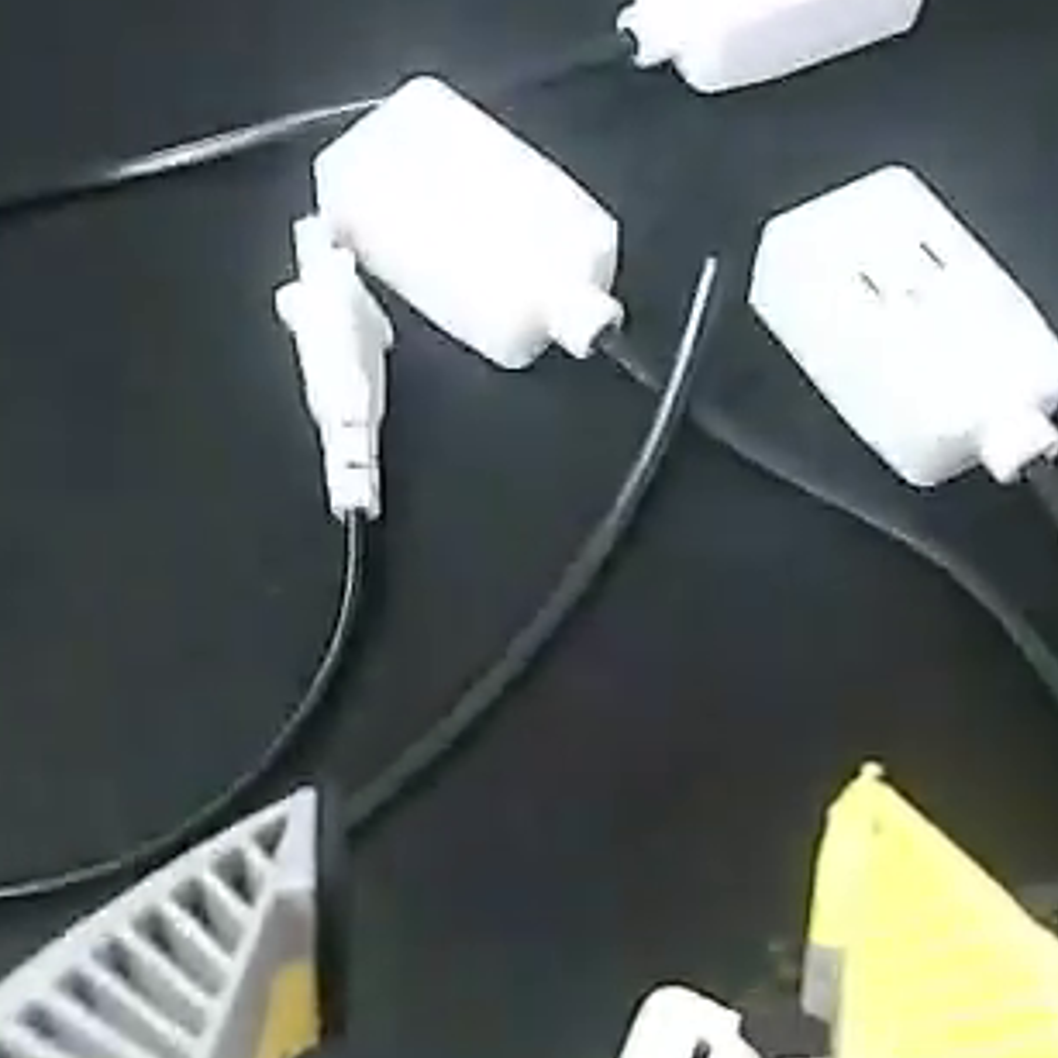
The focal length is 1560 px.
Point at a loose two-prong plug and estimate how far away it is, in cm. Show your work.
Position in the image: (342, 346)
Endpoints: (306, 215), (382, 498)
Size in pixels = √((382 − 306)² + (498 − 215)²) = 293 px
Real size ≈ 5.1 cm
Depth = focal length × real size ÷ size in pixels = 1560 × 5.1 ÷ 293 = 27.2 cm
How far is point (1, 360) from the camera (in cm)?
27.5
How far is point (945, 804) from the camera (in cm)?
23.0
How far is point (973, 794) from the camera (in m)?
0.230
